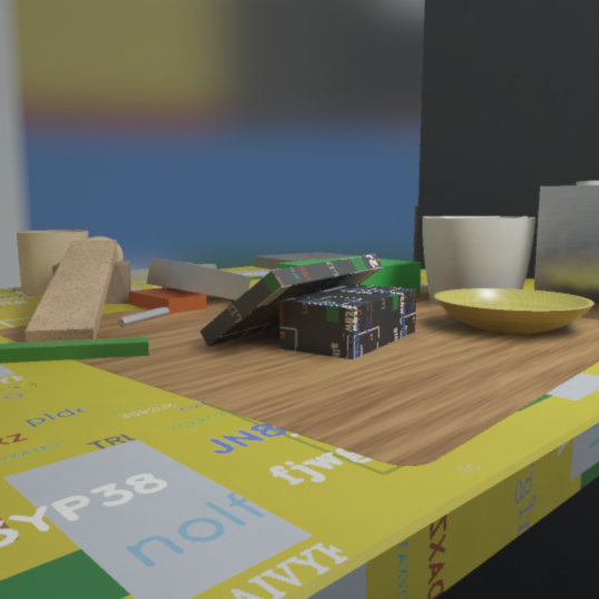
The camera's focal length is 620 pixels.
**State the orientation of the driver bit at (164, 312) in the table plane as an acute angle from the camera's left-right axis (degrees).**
around 66°

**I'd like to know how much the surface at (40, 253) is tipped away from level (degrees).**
around 89°

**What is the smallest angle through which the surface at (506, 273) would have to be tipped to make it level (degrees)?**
around 82°

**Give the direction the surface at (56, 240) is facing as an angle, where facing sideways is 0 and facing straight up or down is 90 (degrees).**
around 1°

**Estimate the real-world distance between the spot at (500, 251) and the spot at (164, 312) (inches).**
around 11 inches

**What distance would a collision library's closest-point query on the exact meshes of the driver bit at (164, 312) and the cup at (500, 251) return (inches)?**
around 9 inches

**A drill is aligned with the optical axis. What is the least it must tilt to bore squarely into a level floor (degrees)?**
around 81°

